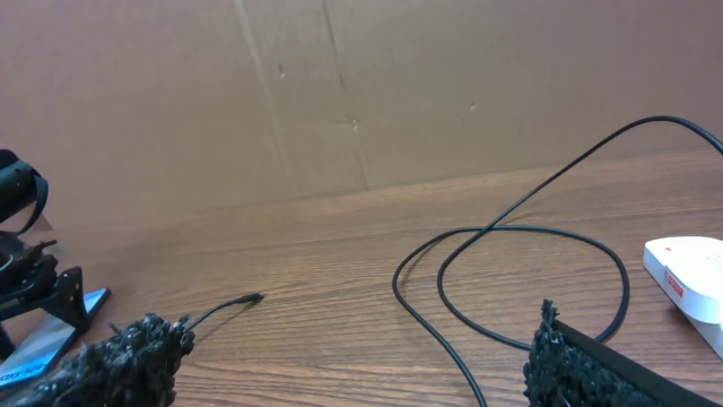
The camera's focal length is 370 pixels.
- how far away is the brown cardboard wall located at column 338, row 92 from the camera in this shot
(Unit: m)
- About 0.60 m.
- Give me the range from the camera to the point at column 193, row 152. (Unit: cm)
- About 71 cm.
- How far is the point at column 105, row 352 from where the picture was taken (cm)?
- About 7 cm.
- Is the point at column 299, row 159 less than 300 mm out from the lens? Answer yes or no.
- No.
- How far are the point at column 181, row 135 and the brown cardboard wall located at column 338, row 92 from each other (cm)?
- About 33 cm.
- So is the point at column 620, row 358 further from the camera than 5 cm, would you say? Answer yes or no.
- Yes.
